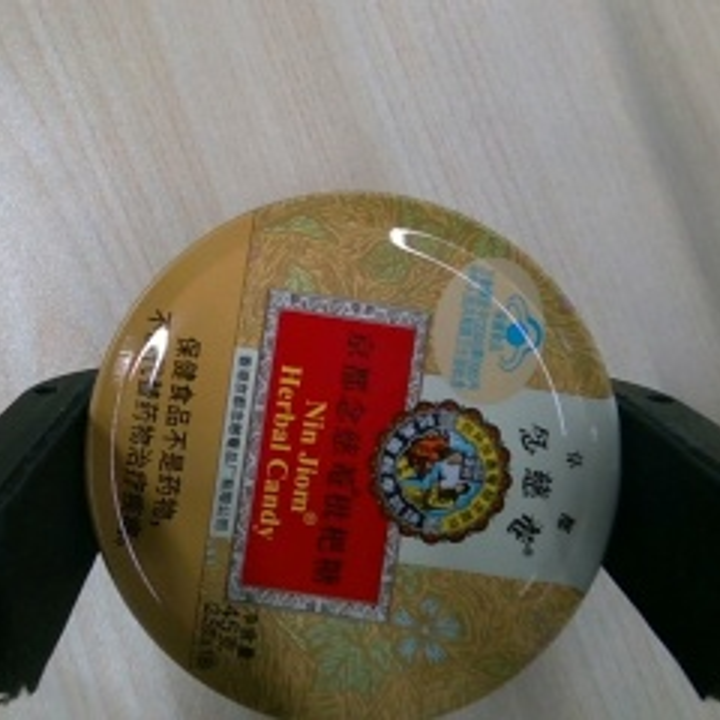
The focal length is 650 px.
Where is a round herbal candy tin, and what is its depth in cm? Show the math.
Pixel: (352, 451)
Opposite edges: (88, 454), (616, 454)
Size in the image = 616 − 88 = 528 px
Actual size ≈ 5.9 cm
Depth = focal length × actual size / size in the image = 650 × 5.9 / 528 = 7.3 cm
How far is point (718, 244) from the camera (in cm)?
12.0
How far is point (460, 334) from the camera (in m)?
0.073
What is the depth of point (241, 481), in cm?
7.2
